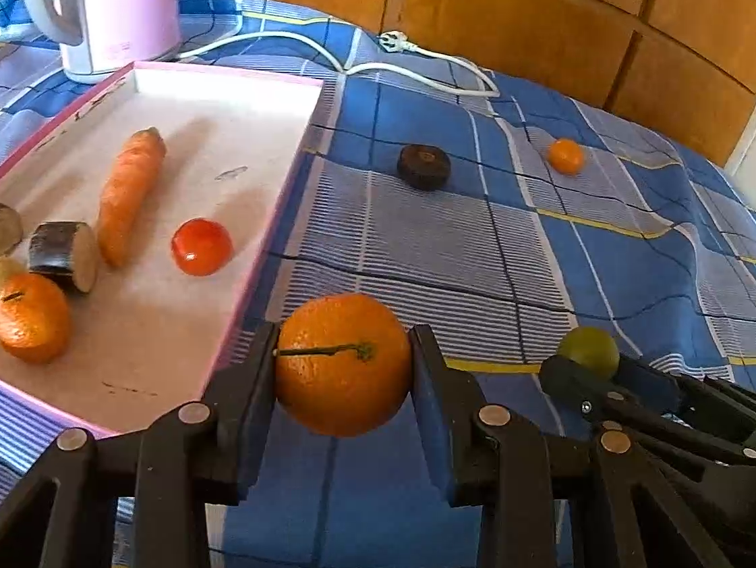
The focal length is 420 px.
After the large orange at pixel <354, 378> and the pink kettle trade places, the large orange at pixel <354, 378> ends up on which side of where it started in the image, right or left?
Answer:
left
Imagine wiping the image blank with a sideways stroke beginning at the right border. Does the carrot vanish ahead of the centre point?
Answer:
no
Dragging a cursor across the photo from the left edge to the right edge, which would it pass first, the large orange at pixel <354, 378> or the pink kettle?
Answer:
the pink kettle
